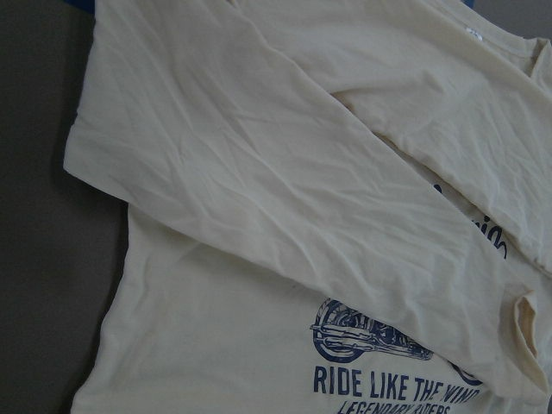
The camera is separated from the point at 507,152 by 34.4 cm.
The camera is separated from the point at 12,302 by 19.1 cm.
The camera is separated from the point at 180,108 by 22.1 cm.
